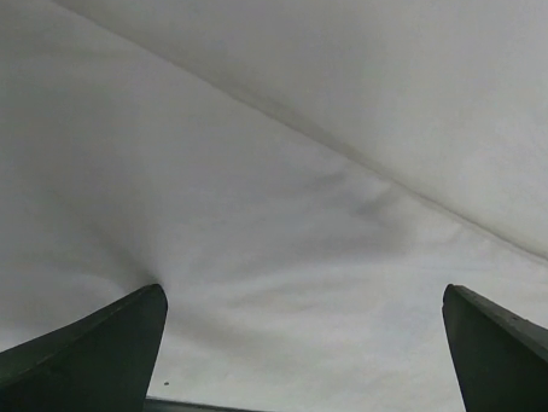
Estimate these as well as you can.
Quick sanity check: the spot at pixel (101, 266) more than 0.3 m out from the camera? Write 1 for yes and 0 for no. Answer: 0
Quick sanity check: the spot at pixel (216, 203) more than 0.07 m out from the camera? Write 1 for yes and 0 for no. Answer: 1
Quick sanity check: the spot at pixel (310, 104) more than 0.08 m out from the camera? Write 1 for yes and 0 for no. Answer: 1
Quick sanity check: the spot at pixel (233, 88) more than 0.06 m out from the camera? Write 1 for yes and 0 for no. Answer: 1
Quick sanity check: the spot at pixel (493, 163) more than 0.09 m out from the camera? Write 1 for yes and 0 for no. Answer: 1
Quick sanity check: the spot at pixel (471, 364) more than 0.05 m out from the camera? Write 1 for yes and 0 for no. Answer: 1
